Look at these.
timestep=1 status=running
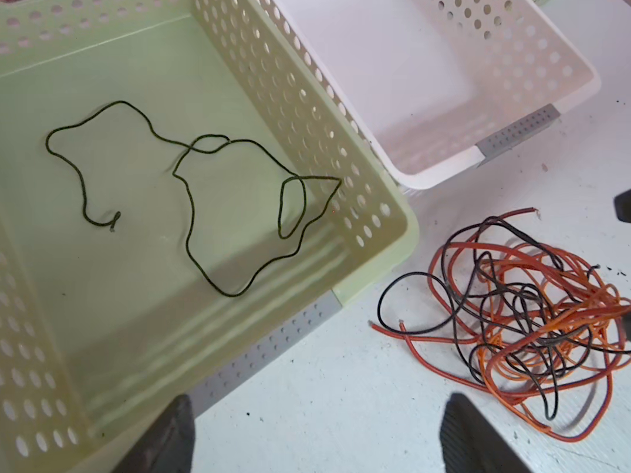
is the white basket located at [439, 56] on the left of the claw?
Nope.
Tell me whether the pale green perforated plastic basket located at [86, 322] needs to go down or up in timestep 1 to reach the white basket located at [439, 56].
Up.
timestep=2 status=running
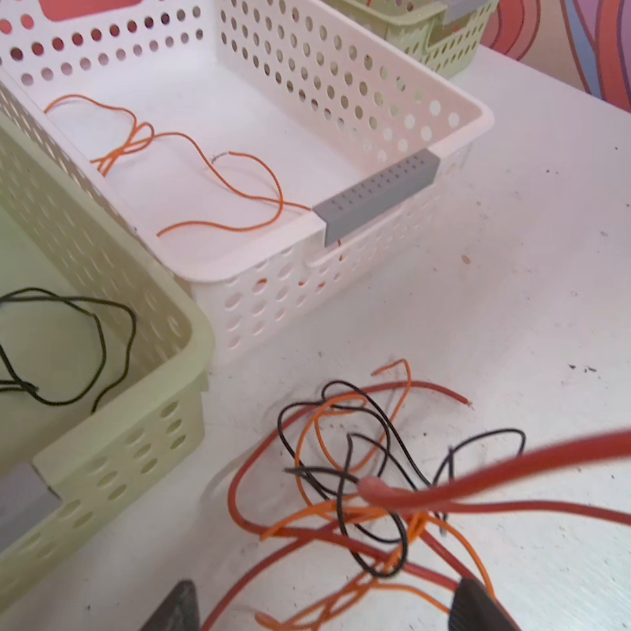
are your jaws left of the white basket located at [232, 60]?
Nope.
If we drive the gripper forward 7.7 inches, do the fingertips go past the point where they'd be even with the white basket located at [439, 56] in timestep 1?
Nope.
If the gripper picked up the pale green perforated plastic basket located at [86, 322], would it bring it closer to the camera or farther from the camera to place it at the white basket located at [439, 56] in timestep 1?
Farther.
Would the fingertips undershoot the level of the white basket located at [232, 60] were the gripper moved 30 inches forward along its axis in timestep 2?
Nope.
